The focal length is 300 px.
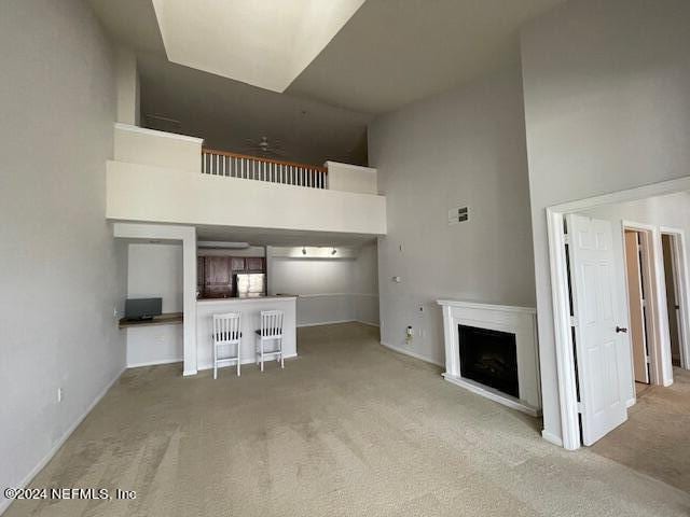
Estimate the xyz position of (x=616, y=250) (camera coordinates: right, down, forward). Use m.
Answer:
(3.04, -0.09, 3.33)

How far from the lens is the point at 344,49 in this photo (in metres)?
3.92

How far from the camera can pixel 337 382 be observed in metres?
4.26

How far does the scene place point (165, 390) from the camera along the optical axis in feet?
13.4

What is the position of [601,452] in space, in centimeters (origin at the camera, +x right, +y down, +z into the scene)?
(219, 166, 254)

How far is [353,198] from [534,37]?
141 inches

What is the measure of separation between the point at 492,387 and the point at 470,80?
14.3ft

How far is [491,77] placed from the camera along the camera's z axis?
4.14m

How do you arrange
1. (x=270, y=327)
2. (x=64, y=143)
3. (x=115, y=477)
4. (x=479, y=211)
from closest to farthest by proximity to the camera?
1. (x=115, y=477)
2. (x=64, y=143)
3. (x=479, y=211)
4. (x=270, y=327)

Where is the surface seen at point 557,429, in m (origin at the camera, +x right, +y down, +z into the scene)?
(1.93, 1.55, 2.70)

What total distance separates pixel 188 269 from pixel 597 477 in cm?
528

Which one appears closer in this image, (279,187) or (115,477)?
(115,477)

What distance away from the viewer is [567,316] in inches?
106

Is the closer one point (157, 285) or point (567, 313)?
point (567, 313)

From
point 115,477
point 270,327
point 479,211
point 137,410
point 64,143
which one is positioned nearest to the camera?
point 115,477

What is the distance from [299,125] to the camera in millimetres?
6914

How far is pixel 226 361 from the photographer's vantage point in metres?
5.11

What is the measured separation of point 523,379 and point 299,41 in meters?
5.63

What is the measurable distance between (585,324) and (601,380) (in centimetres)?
60

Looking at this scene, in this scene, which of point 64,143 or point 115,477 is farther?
point 64,143

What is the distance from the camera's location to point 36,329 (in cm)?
244

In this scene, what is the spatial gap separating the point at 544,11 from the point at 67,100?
4817 mm

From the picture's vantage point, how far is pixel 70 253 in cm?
303
